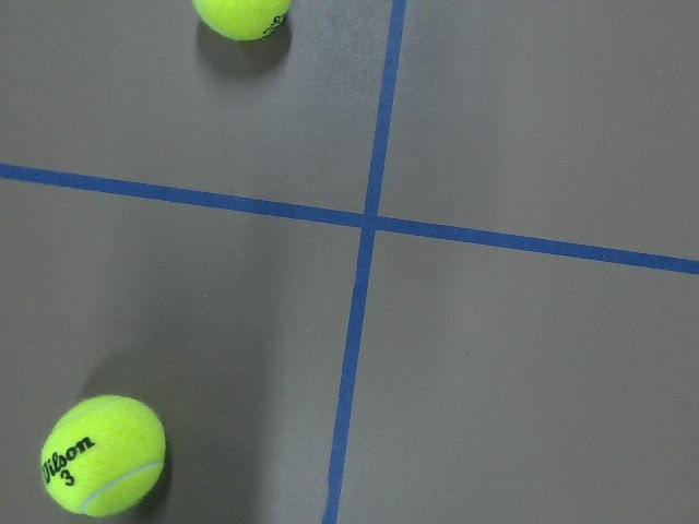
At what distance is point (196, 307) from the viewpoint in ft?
1.157

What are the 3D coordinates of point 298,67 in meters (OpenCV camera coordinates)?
(-0.037, -0.141, 0.367)

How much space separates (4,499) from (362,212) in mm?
313

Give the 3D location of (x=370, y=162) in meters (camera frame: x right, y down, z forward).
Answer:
(0.015, -0.071, 0.366)

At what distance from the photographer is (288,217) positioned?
0.360 meters

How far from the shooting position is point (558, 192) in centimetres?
37.1

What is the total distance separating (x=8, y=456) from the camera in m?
0.340

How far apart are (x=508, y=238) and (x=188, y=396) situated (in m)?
0.253

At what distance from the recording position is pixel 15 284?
1.140 feet

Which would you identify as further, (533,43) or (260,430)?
(533,43)

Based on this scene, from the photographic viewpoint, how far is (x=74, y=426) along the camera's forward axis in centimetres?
28.8

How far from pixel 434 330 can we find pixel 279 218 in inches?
5.37

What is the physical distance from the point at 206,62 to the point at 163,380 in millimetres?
228

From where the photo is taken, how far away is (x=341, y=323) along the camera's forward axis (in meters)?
0.357

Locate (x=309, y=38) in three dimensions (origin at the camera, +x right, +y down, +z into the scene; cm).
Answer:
(-2.9, -16.2, 36.9)

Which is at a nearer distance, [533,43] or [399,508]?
[399,508]

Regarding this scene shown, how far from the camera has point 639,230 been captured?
1.222 feet

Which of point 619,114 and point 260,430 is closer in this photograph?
point 260,430

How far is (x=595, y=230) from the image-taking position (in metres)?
0.371

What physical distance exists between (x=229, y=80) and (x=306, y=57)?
0.058m

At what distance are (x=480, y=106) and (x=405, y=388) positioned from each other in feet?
0.697
